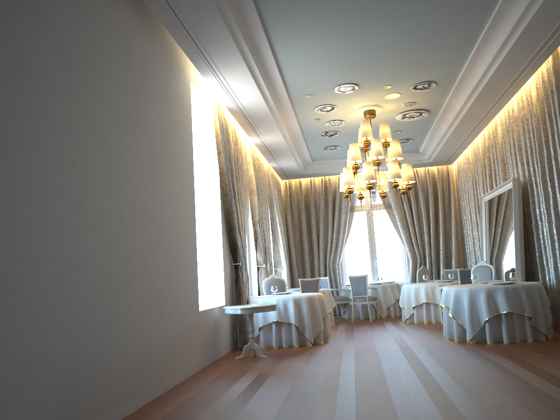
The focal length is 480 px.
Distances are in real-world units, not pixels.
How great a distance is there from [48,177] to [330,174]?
11.1 meters

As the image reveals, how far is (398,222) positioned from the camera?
13.9m

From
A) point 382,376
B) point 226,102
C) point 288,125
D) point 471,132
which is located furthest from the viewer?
point 471,132

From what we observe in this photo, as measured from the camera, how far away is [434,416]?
3.77 meters

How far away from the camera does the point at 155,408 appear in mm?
4564

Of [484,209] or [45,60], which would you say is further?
[484,209]

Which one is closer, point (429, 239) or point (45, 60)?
point (45, 60)

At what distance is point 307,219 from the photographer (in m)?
14.6

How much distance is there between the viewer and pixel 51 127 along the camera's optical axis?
141 inches

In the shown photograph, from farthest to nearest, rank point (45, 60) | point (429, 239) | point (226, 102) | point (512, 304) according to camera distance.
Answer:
point (429, 239)
point (226, 102)
point (512, 304)
point (45, 60)

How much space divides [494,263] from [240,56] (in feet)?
22.0

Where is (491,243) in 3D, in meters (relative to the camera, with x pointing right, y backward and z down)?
(4.36, -10.01, 0.69)

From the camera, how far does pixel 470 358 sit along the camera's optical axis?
608 centimetres

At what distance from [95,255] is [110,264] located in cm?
26

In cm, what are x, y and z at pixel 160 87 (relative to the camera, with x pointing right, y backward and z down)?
(-144, -585, -148)

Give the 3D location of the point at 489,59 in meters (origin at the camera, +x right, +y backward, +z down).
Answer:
(3.12, -7.21, -2.24)

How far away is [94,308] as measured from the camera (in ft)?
13.0

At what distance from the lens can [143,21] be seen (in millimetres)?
5475

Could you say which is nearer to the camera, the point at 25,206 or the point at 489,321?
the point at 25,206

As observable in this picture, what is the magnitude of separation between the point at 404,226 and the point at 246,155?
590 centimetres

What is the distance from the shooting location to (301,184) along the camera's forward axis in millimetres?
14544

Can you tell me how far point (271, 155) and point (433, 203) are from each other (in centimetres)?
525

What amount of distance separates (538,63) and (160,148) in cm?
565
